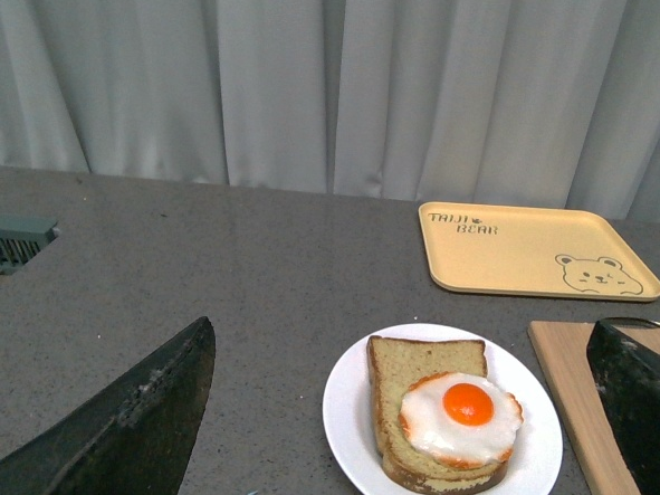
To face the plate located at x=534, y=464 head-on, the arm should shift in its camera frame down.
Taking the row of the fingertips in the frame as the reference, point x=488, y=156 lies above it.
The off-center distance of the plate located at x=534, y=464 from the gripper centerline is 12.8 cm to the right.
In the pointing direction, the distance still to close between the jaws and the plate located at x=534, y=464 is 13.5 cm.
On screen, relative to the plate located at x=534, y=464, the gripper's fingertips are higher.
